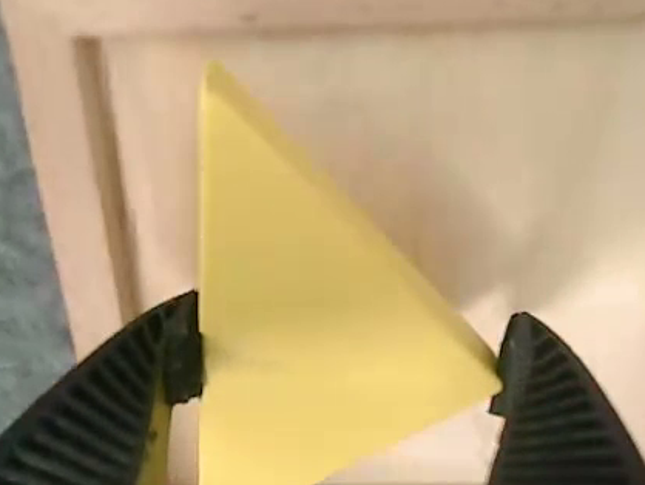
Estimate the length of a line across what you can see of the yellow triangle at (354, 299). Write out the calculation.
Actual size ≈ 3.9 cm
Endpoints: (199, 299), (445, 299)
Size in pixels = 445 - 199 = 246 px
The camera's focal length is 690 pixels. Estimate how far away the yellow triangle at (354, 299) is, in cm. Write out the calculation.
Distance = focal length * actual size / size in pixels = 690 * 3.9 / 246 = 10.9 cm
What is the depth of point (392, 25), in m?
0.104
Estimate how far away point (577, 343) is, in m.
0.133
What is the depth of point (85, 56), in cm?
10.7
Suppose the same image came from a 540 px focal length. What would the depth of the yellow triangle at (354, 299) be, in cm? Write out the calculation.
Distance = focal length * actual size / size in pixels = 540 * 3.9 / 246 = 8.6 cm
